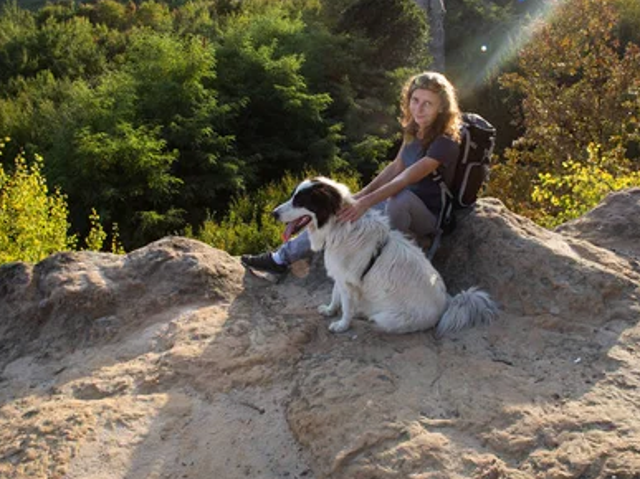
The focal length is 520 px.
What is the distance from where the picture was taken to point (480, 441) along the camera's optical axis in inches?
110

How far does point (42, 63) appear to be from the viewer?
17.8 metres

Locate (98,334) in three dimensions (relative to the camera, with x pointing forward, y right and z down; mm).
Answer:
(4005, -1656, 709)

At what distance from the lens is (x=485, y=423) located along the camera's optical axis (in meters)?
2.88

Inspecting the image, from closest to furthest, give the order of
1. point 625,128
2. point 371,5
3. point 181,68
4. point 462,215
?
point 462,215
point 625,128
point 181,68
point 371,5

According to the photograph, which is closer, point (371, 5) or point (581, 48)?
point (581, 48)

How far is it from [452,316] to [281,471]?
5.08 feet

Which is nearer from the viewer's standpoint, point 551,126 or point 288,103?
point 551,126

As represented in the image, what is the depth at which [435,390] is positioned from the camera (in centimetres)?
315

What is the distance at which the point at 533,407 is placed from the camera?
9.63 feet

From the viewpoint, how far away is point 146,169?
10354 mm

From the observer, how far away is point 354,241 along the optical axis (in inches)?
143

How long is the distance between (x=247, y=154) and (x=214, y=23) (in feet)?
25.4

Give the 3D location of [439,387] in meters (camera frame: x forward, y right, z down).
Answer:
(3.18, 0.73, 0.90)

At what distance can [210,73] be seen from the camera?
12.1 m

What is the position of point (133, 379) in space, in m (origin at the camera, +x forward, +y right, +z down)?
(3.55, -1.24, 0.93)

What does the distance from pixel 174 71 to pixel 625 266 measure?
10545 millimetres

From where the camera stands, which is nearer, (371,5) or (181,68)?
(181,68)

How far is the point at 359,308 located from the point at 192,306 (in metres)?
1.35

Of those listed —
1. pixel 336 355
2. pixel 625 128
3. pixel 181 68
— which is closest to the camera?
pixel 336 355

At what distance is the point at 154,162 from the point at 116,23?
1538 cm

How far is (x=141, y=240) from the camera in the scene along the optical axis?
1017 cm

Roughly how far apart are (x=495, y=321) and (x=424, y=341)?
0.57m
